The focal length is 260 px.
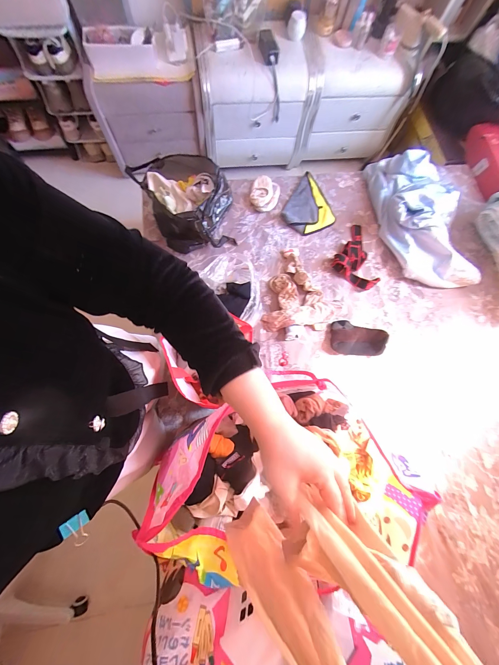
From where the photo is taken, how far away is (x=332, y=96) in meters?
1.208

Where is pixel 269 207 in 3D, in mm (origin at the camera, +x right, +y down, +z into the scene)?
(82, -505, 1036)

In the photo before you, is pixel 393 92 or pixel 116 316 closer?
pixel 116 316

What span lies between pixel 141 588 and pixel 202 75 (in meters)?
2.103

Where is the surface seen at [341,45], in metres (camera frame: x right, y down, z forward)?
(0.431, -1.342, 1.200)

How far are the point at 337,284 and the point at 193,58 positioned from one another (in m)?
1.146

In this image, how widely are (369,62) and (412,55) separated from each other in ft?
0.679

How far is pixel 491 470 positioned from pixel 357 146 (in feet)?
5.374

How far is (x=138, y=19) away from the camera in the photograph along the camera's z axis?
3.438 ft

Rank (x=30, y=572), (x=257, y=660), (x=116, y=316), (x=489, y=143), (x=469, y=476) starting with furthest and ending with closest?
(x=489, y=143) > (x=30, y=572) > (x=469, y=476) > (x=257, y=660) > (x=116, y=316)

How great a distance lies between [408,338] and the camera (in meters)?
0.943

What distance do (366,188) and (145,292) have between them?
3.740 feet

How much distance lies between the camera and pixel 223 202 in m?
0.908

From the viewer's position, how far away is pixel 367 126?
4.445ft

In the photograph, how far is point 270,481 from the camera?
0.877 feet

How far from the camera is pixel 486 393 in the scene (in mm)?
932

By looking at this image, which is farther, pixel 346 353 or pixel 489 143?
pixel 489 143

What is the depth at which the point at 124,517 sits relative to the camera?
112.9 centimetres

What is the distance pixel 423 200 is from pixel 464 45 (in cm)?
90.3

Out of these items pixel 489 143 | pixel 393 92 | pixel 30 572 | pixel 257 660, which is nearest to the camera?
pixel 257 660

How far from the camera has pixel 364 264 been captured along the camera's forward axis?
3.288 ft

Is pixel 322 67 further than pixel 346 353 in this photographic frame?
Yes

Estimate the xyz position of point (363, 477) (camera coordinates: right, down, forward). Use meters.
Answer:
(0.299, 0.380, 0.675)
